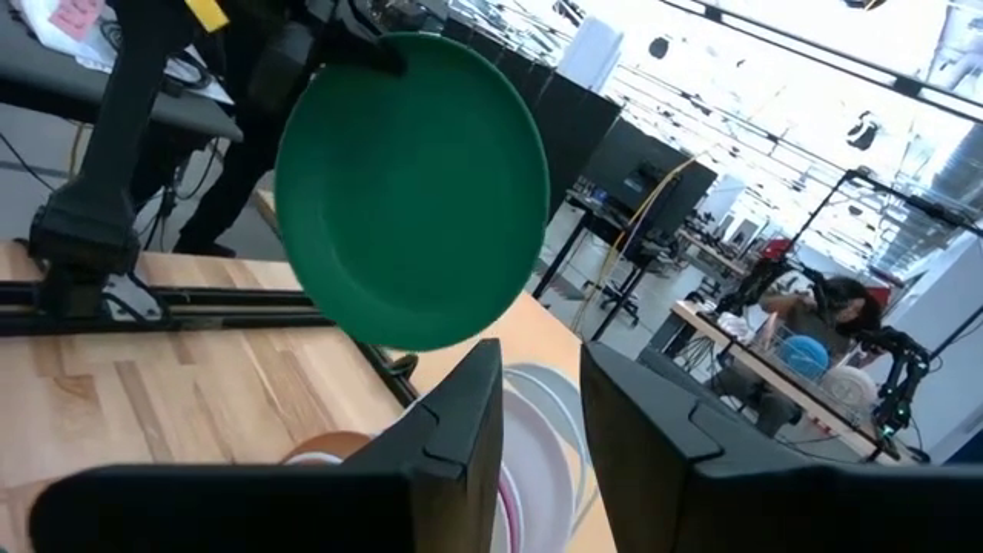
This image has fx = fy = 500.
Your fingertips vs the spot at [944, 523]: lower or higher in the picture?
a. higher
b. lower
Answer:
a.
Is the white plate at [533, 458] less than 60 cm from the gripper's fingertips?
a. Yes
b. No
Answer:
a.
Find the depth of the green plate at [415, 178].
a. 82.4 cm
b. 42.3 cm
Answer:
b.
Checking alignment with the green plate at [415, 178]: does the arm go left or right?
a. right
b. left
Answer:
b.
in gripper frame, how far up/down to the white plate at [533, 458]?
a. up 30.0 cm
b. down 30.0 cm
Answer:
b.
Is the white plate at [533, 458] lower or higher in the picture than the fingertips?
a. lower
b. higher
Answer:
a.
